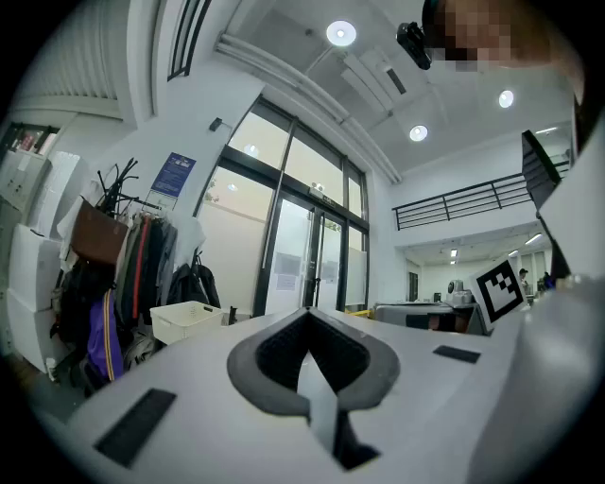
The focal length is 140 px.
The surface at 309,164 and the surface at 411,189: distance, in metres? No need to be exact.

3.6

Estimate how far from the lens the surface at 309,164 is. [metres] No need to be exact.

2.7

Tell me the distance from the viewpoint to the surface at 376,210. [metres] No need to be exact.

3.6

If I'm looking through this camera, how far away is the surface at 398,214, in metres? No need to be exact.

4.1

